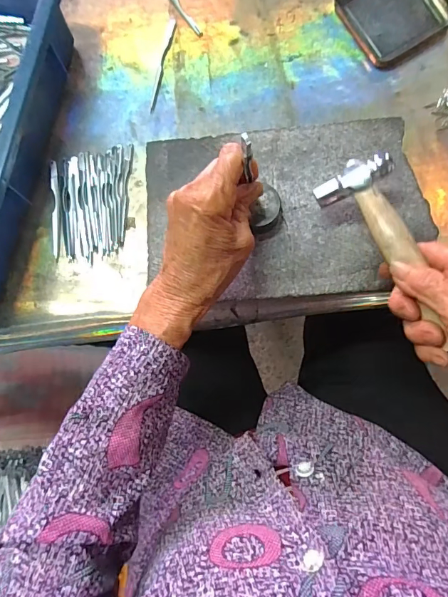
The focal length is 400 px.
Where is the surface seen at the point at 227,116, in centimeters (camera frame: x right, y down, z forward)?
(0.4, -19.4, 43.1)

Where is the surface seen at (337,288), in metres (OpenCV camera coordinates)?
(0.095, -0.008, 0.338)

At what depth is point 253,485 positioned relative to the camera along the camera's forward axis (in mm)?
293

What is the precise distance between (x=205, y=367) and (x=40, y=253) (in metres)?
0.233

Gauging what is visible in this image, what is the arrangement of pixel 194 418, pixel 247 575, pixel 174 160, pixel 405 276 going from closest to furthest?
pixel 247 575 → pixel 405 276 → pixel 174 160 → pixel 194 418

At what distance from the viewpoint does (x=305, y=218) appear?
0.349 meters

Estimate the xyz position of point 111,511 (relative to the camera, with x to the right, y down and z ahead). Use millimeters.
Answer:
(-71, 134, 253)

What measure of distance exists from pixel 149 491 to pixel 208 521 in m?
0.159

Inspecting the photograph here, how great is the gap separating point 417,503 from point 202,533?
13.9 centimetres

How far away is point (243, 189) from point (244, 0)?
31.0cm

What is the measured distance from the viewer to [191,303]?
10.94 inches

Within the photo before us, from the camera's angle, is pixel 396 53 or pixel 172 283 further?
pixel 396 53

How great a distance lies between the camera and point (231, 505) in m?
0.284

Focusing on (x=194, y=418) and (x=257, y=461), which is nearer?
(x=257, y=461)

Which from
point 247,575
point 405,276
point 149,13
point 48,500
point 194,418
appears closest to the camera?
point 247,575

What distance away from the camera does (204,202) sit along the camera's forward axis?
254mm

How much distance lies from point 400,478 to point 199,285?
195 millimetres

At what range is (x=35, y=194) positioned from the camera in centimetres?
43.1

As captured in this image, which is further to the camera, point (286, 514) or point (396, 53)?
point (396, 53)

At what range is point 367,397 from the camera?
0.473 metres

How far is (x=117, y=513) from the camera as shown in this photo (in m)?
0.252

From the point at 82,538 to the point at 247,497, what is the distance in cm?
11.3

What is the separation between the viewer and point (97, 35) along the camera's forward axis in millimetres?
465
